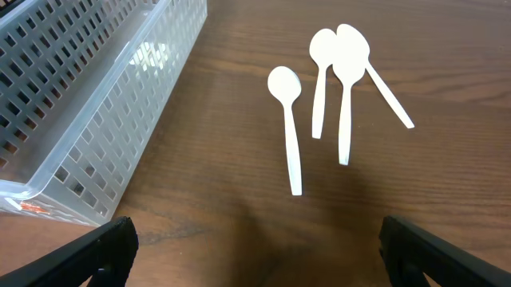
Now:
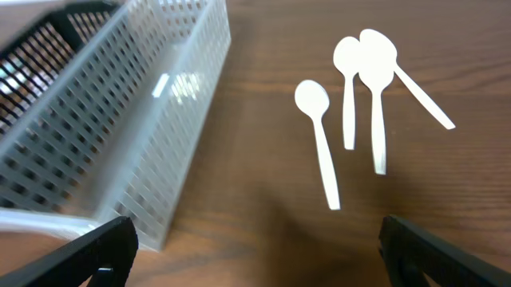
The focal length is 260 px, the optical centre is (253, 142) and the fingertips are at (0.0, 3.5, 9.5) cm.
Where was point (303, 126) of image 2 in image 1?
[273, 111]
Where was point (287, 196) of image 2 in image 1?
[250, 179]
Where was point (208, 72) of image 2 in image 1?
[180, 43]
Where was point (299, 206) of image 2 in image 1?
[261, 189]
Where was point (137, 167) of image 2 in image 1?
[88, 131]
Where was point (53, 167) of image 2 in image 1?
out of view
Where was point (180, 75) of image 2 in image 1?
[148, 41]
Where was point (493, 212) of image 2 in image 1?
[439, 207]
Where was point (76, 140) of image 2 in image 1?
[15, 98]
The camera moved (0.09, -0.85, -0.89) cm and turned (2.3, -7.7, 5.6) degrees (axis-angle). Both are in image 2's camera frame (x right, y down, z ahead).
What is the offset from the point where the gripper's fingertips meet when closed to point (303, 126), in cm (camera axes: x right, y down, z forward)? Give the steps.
Same point in image 1: (273, 111)
Lens distortion: small
Corrected for the turn = (273, 111) rotated by (-2.3, 7.7, -5.6) degrees = (306, 118)
Parallax in y = 118 - 126 = -8 px, too small to triangulate
Depth ≈ 27.9 cm
Right of the camera = (x - centre x) · depth / focal length = (303 - 253) · 27.9 / 260 = 5.4 cm
Down from the camera = (y - centre y) · depth / focal length = (126 - 142) · 27.9 / 260 = -1.7 cm
Offset = (right, down, depth) - fingertips = (5.4, -1.7, 27.9) - (0.0, 3.5, 9.5) = (5.4, -5.2, 18.4) cm
Between the fingers? no
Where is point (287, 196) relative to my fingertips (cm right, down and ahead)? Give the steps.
Same point in image 1: (250, 179)
Lens distortion: small
Corrected for the turn = (250, 179) rotated by (-2.3, 7.7, -5.6) degrees = (289, 188)
Parallax in y = 188 - 196 = -8 px, too small to triangulate
Depth ≈ 23.3 cm
Right of the camera = (x - centre x) · depth / focal length = (287 - 253) · 23.3 / 260 = 3.0 cm
Down from the camera = (y - centre y) · depth / focal length = (196 - 142) · 23.3 / 260 = 4.8 cm
Offset = (right, down, depth) - fingertips = (3.0, 4.8, 23.3) - (0.0, 3.5, 9.5) = (3.0, 1.3, 13.8) cm
Between the fingers? no
